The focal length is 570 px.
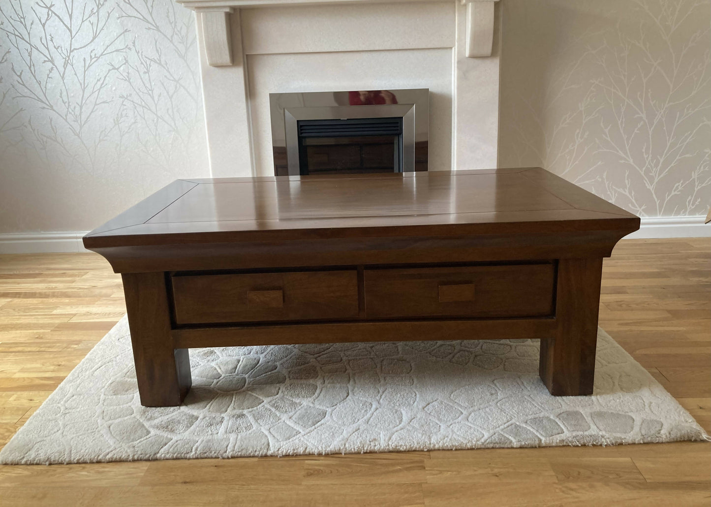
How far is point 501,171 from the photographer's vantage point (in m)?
2.01

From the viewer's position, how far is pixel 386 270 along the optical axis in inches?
53.6

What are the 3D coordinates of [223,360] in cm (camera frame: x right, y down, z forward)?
(-39, 32, 170)

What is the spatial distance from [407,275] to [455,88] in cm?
160

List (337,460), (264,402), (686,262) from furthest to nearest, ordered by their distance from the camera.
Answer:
(686,262) > (264,402) > (337,460)

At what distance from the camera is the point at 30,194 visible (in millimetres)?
3059

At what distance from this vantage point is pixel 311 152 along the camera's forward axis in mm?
2891

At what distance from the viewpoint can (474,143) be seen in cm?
273

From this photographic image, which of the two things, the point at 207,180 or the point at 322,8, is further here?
the point at 322,8

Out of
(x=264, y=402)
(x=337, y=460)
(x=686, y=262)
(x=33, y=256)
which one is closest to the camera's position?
(x=337, y=460)

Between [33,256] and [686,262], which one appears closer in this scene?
[686,262]

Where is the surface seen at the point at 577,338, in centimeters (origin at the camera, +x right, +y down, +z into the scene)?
(54, 21, 139)

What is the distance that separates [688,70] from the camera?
277 cm

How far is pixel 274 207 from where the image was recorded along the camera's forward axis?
1.50 metres

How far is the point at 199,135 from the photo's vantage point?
2939mm

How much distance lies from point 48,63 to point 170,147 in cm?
71

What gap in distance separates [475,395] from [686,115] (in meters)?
2.19

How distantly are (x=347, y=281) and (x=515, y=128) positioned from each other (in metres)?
1.86

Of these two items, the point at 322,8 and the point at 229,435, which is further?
the point at 322,8

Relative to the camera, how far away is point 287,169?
2.84 metres

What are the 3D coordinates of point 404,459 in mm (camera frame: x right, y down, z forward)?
(104, 438, 1219)

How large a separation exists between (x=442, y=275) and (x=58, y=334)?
4.52 feet

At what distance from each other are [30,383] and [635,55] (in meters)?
2.87
